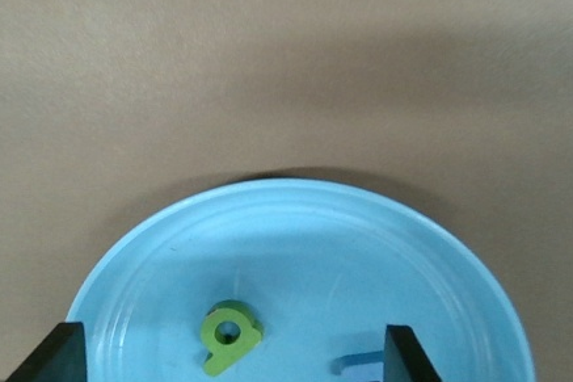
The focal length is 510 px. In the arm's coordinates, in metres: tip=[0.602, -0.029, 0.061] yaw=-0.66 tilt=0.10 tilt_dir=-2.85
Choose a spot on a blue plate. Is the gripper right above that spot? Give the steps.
Blue plate: pixel (333, 263)
Spot straight below the gripper: (250, 279)
Error right in the picture ~ 0.036 m
Error up in the picture ~ 0.008 m
Picture right, in the arm's axes = (cos(yaw), sin(yaw)) = (cos(-0.66), sin(-0.66)) = (0.790, -0.613)
Picture up, in the arm's axes = (-sin(yaw), cos(yaw)) = (0.613, 0.790)
Move = error right * picture right + error up * picture up = 0.036 * (0.790, -0.613) + 0.008 * (0.613, 0.790) = (0.033, -0.016) m
New position = tip + move = (0.602, -0.029) + (0.033, -0.016) = (0.635, -0.045) m
Length of the move = sqrt(0.033**2 + (-0.016)**2) = 0.037 m
Lined up (within 0.02 m)? 0.037 >= 0.02, so no
